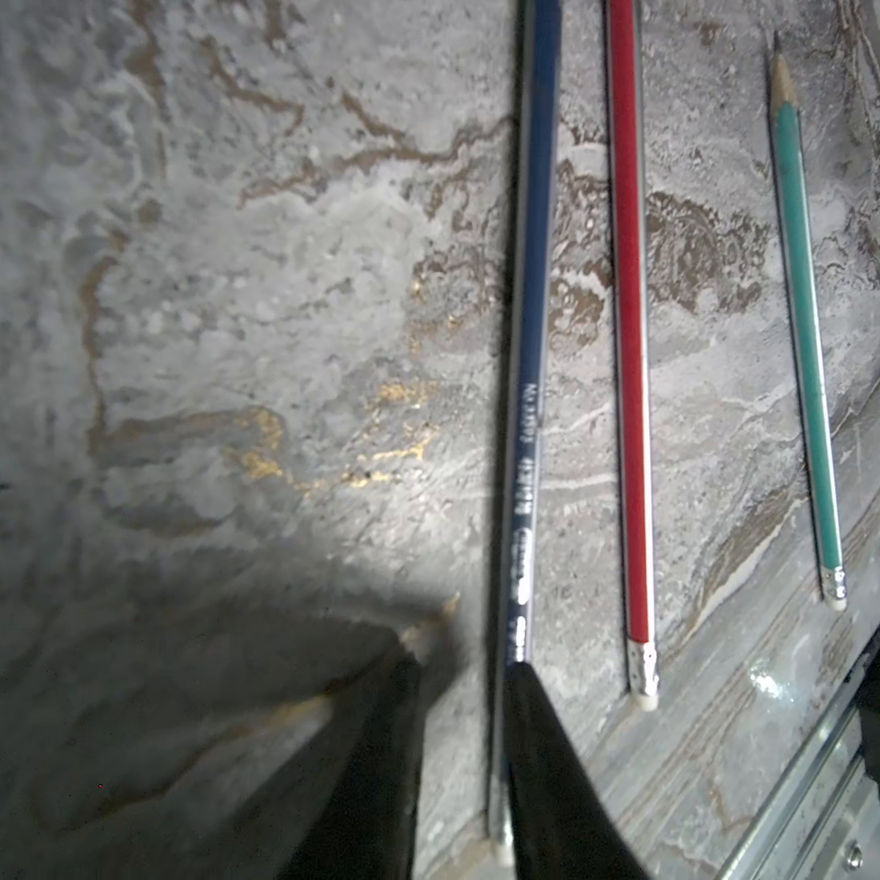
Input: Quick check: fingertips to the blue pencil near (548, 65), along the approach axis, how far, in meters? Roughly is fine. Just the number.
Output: 0.05
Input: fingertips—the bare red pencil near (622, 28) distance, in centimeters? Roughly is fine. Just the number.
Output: 13
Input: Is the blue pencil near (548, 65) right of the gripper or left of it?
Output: right
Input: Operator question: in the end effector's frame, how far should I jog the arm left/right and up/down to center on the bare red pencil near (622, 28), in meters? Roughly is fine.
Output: 0.03 right / 0.11 up
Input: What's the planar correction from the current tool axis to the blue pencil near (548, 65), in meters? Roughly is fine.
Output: 0.02 right / 0.10 up
